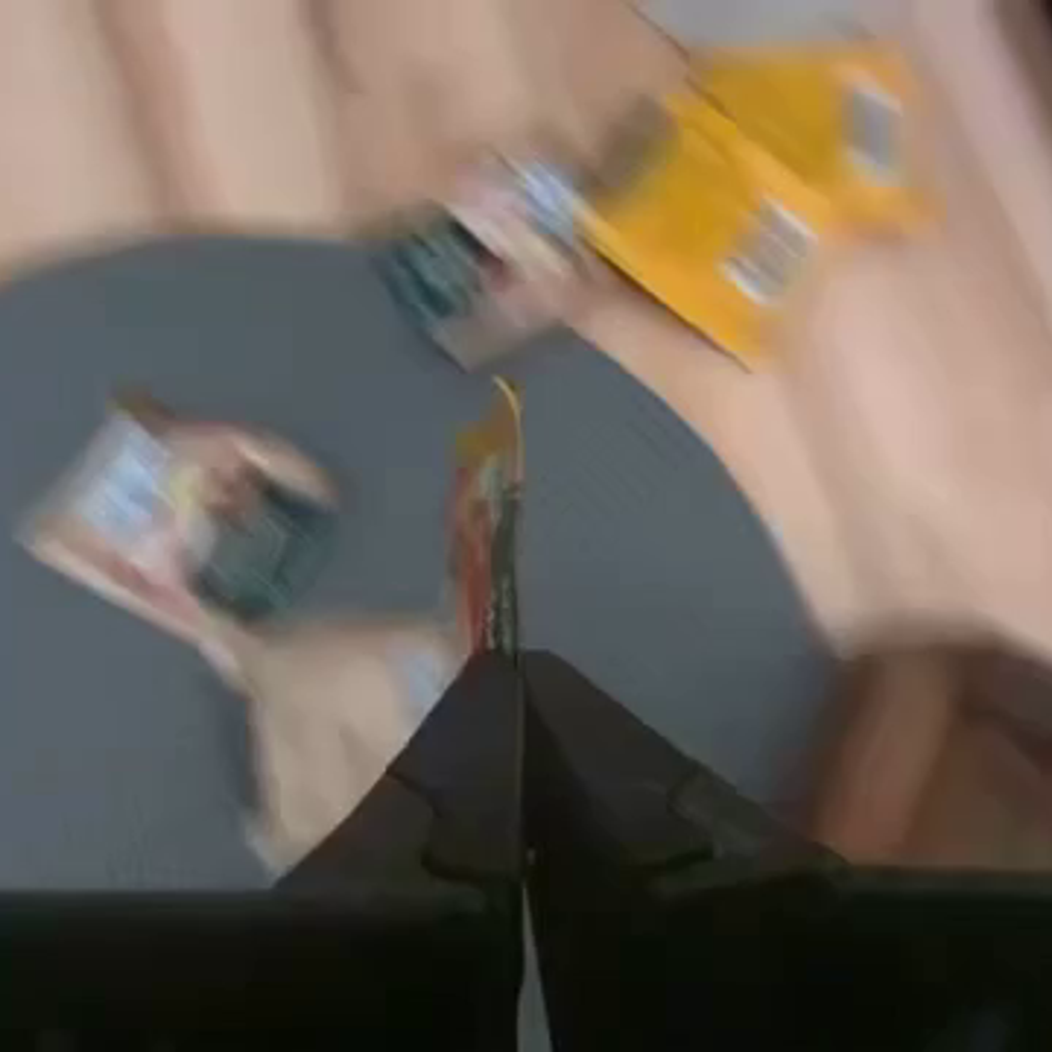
Query: If this photo were cut into a left photo and a right photo, which one, right or left, would the barcode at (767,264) mostly fit into?
Result: right
Query: To retreat from the barcode, should a gripper at the image's centre head left or right in the picture?
Result: left
